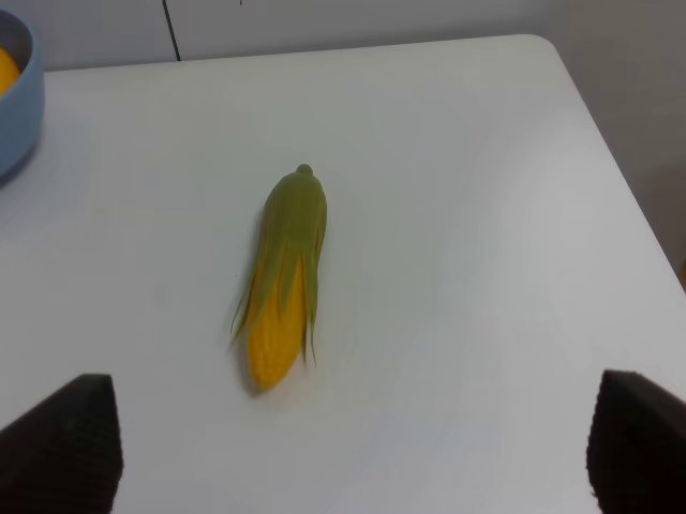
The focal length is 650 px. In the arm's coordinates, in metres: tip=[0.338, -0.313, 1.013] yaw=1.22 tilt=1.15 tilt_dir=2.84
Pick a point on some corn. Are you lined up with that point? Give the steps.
Corn: at (284, 283)
Going straight down, the gripper lands: below the image
Gap right in the image ≈ -0.057 m
Gap up in the image ≈ 0.232 m
Image right, in the arm's axes = (cos(yaw), sin(yaw)) = (cos(1.22), sin(1.22)) = (0.344, 0.939)
Image up, in the arm's axes = (-sin(yaw), cos(yaw)) = (-0.939, 0.344)
Move = gap right × image right + gap up × image up = -0.057 × (0.344, 0.939) + 0.232 × (-0.939, 0.344) = (-0.237, 0.026) m
Goal = tip + move = (0.338, -0.313) + (-0.237, 0.026) = (0.101, -0.287) m
Length of the move = √((-0.237)² + 0.026²) = 0.238 m
Lined up (within 0.02 m)? 0.238 ≥ 0.02, so no
